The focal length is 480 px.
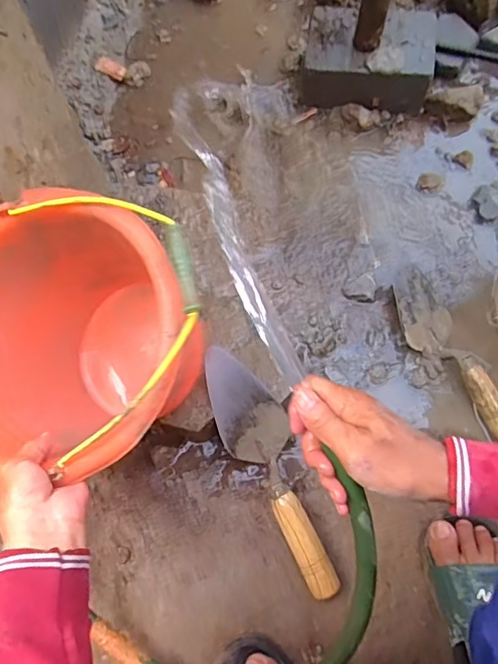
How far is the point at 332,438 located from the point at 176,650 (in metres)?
0.374

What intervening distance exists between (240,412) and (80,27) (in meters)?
0.742

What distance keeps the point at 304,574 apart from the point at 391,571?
0.114m

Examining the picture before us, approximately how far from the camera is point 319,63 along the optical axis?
0.775 metres

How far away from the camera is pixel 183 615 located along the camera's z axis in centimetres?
56.6

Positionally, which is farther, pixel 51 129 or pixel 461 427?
pixel 461 427

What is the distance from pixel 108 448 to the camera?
42.7 cm

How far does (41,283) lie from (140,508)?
0.312m

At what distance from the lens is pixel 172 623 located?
56.6cm

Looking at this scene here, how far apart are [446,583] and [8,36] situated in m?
0.740

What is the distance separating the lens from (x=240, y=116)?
2.731 ft

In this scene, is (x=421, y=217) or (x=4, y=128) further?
(x=421, y=217)

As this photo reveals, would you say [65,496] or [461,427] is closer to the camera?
[65,496]

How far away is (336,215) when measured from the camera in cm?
77.2

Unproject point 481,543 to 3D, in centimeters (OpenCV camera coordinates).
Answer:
(27.2, 24.8, 56.7)

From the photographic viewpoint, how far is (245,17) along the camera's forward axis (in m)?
0.917

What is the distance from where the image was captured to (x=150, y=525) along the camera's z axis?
625 millimetres

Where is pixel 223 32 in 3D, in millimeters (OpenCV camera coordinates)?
(-48, -560, 904)

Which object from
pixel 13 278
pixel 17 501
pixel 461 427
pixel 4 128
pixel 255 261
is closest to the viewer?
pixel 17 501

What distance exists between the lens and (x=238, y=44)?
2.930 ft

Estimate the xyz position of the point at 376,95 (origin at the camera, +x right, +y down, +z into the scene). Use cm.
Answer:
(20.8, -38.8, 79.2)

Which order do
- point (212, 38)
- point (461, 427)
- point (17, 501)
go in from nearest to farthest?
point (17, 501), point (461, 427), point (212, 38)

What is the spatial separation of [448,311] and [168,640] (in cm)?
57.0
